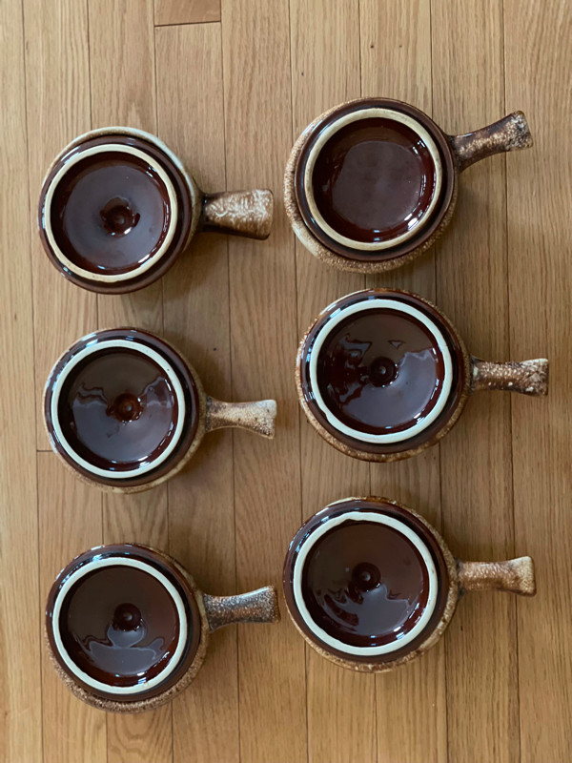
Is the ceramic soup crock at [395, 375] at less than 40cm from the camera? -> No.
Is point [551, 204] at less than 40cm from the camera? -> No.
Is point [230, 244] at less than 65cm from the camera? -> No.
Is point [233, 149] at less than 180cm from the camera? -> Yes.
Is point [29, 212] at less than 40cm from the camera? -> No.
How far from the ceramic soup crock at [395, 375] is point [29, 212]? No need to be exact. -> 34cm.
